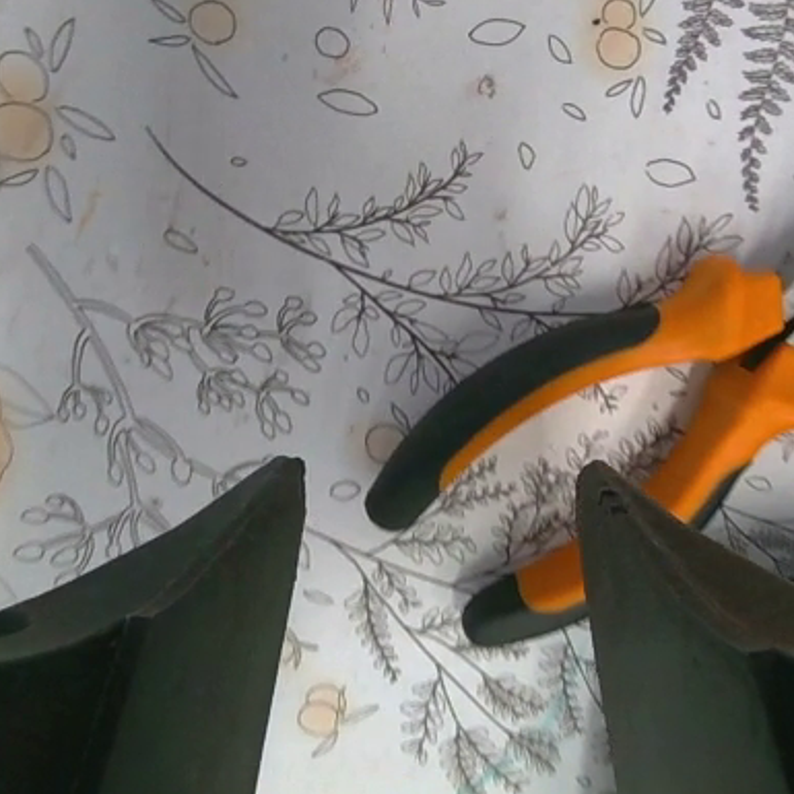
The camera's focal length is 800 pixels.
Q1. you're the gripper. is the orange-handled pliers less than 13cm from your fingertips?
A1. Yes

